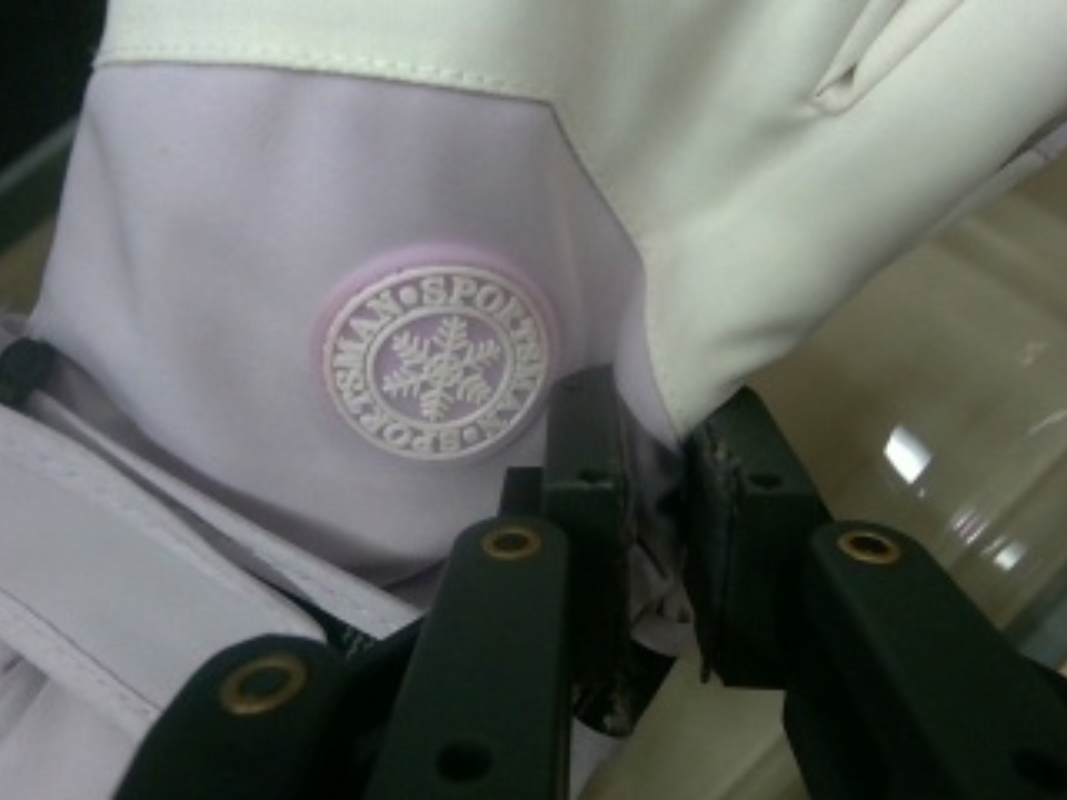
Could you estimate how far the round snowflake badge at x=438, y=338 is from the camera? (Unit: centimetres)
~9.1 centimetres
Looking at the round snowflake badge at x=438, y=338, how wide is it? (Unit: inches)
~1.1 inches
